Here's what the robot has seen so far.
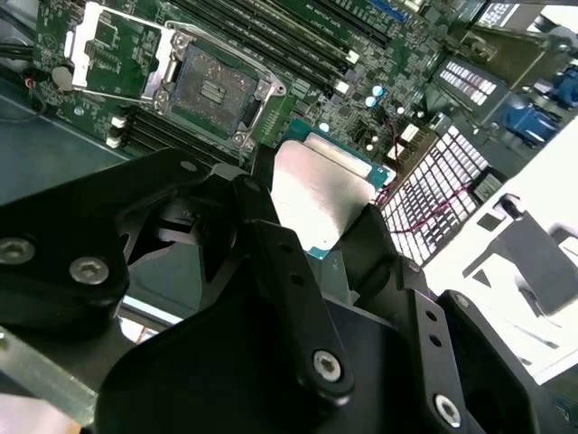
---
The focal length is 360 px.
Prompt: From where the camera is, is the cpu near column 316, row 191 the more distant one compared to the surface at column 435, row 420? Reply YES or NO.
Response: YES

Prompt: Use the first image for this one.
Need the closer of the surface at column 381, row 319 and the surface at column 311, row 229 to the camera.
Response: Going with the surface at column 381, row 319.

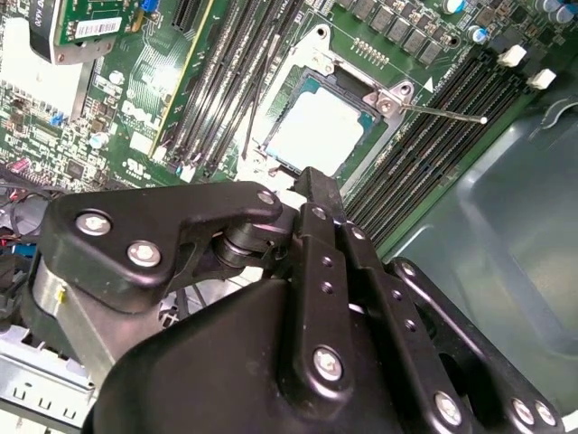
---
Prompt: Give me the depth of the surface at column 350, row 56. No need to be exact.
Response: Its depth is about 8 in.

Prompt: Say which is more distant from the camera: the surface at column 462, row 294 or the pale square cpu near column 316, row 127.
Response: The pale square cpu near column 316, row 127 lies farther out.

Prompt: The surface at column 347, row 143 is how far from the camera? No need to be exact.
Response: It's roughly 8 in from the lens.

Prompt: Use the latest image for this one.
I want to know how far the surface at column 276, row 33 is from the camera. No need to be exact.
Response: The camera is 8 in from the surface at column 276, row 33.

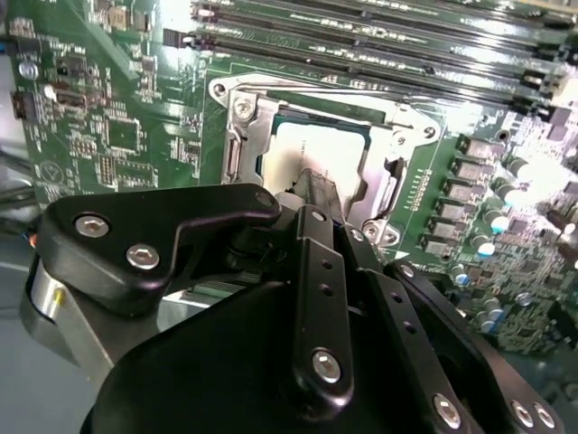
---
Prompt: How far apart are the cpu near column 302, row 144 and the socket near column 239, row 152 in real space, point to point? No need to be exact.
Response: roughly 1 in

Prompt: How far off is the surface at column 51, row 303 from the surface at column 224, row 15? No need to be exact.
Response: I get 5 in.

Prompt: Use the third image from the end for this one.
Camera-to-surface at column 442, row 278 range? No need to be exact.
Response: Roughly 7 in from the viewpoint.

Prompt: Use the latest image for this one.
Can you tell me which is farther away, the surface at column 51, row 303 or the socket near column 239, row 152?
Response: The socket near column 239, row 152 is further.

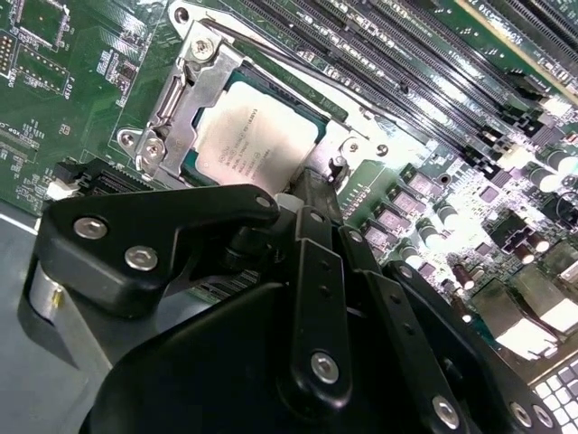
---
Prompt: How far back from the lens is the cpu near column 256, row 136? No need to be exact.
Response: 6 in or so.

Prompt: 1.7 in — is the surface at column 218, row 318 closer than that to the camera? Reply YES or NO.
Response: NO

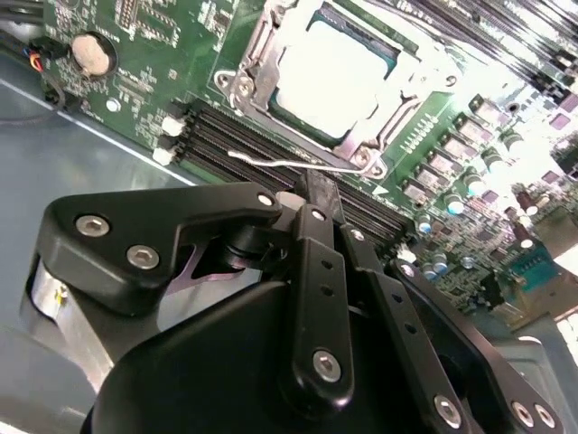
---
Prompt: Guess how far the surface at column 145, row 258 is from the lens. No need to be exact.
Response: About 3 in from the camera.

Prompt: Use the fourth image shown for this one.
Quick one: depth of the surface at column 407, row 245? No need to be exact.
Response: Close to 7 in.

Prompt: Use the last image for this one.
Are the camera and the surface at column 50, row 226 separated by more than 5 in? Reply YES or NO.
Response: NO

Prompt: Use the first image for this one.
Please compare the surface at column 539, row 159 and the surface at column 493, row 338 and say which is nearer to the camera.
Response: I'd say the surface at column 493, row 338.

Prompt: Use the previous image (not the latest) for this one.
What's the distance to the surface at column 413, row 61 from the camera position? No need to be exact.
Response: Somewhere near 5 in.

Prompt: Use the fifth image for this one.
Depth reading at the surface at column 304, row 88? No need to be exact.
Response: 7 in from the camera.

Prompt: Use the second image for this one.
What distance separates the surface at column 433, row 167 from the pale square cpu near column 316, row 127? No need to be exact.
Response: approx 3 in

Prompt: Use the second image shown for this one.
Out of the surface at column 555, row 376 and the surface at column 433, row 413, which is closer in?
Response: The surface at column 433, row 413, by the look of it.

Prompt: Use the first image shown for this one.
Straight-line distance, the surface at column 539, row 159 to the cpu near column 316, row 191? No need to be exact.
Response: Best guess: 4 in.

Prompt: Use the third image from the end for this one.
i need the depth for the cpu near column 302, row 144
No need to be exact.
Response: Depth: 6 in.

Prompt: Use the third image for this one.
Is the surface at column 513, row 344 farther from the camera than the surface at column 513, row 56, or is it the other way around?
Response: It would be the surface at column 513, row 344.

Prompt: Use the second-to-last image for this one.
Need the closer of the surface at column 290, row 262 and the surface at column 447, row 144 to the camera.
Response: Pretty sure it's the surface at column 290, row 262.

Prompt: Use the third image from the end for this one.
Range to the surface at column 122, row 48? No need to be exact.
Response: Roughly 6 in.

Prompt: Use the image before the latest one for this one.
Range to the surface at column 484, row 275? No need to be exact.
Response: I'd say 7 in.

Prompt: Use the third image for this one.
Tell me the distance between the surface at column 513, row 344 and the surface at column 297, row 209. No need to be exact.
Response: My estimate is 7 in.

